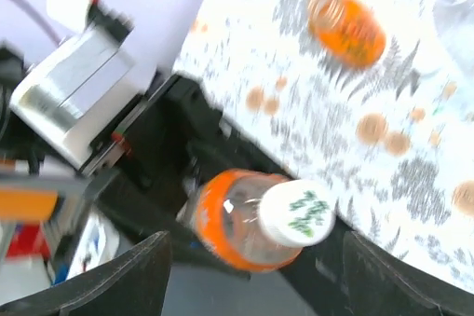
(1) How far left or right of the fingertips is the green-and-white cap?
Solution: 16 mm right
(2) How far do I need to slide sideways to line up with the slim orange bottle at (344, 24)?
A. 93 mm right
B. 93 mm left
Solution: A
(3) With 730 mm more along my pointing direction, would I still be short of the slim orange bottle at (344, 24)?
A. Yes
B. No
Solution: B
(4) the depth at the green-and-white cap?
A. 72 mm
B. 153 mm
Solution: B
